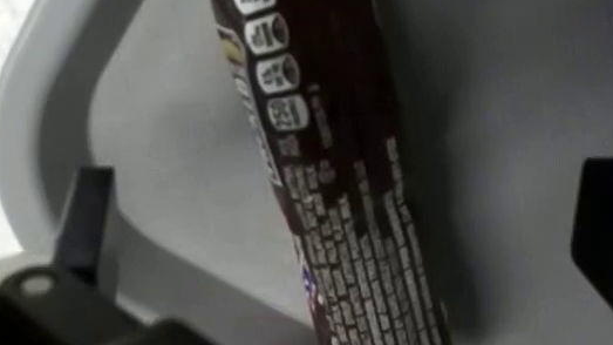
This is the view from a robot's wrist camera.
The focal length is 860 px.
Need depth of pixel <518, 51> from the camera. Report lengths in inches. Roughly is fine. Approximately 8 in
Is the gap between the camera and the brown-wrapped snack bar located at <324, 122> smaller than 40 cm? Yes
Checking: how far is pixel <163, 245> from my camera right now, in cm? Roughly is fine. Approximately 22 cm
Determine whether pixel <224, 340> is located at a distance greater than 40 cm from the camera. No
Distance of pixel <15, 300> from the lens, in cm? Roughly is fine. Approximately 11 cm
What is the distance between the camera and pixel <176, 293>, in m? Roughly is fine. Approximately 0.22 m
